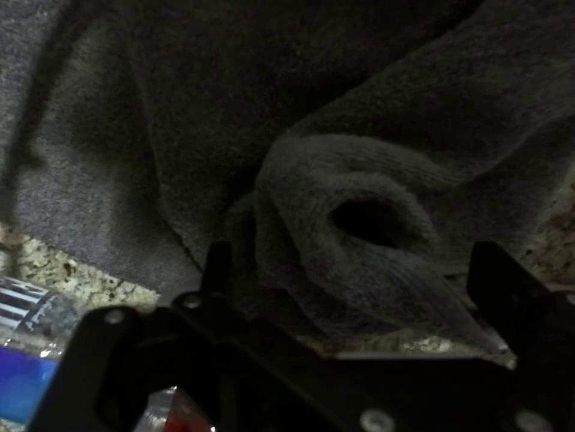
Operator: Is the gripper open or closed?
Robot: It is open.
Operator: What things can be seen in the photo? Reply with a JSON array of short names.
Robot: ["gray towel", "speckled countertop", "clear plastic item with a striped label", "black gripper"]
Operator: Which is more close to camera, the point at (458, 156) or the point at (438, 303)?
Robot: the point at (438, 303)
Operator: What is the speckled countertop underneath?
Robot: The speckled countertop is under a crumpled gray towel.
